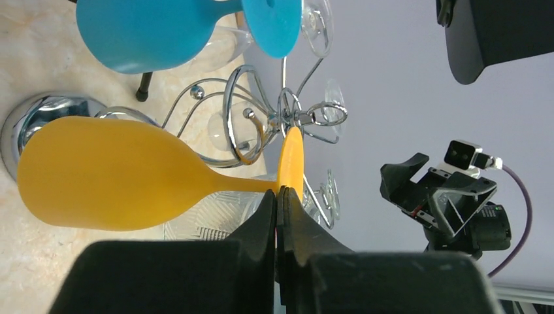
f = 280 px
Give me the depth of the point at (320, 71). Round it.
Roughly 82 centimetres.
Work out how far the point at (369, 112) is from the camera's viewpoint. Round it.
Depth: 79 centimetres.
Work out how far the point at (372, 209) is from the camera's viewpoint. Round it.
Approximately 87 centimetres.
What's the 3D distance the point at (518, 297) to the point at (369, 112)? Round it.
approx 64 centimetres
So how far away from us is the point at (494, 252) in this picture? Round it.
It's roughly 76 centimetres from the lens.
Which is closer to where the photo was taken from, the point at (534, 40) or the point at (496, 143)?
The point at (534, 40) is closer to the camera.
